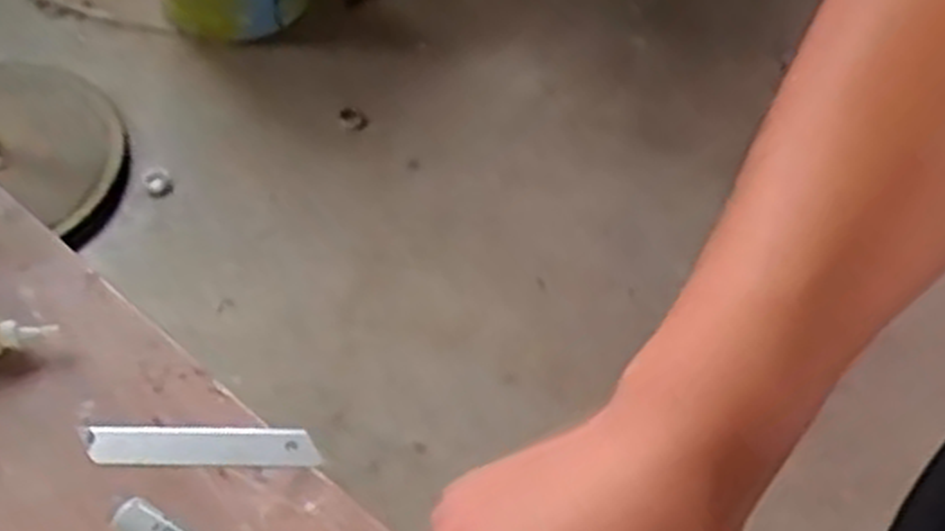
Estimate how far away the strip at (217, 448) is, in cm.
46.8
